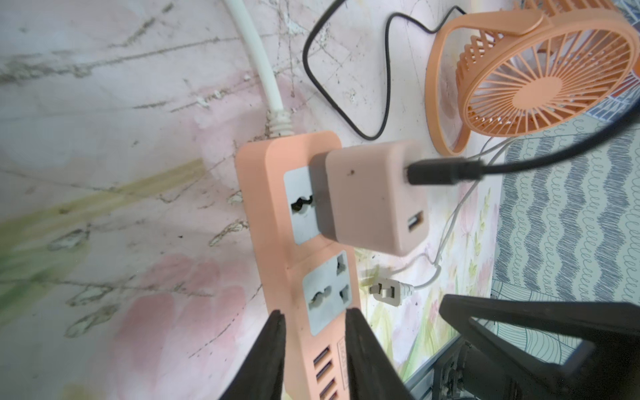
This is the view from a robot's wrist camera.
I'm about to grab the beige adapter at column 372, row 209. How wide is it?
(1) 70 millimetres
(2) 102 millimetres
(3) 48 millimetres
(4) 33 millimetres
3
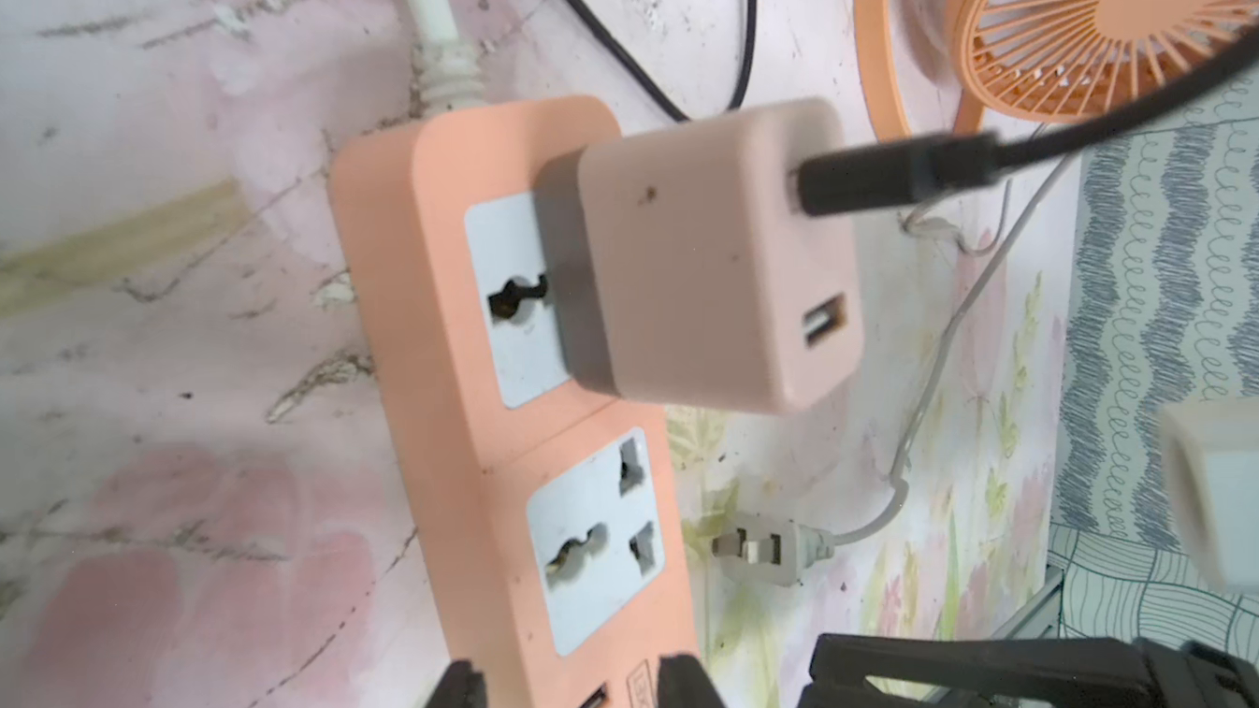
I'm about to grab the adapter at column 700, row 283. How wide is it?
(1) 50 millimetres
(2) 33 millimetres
1
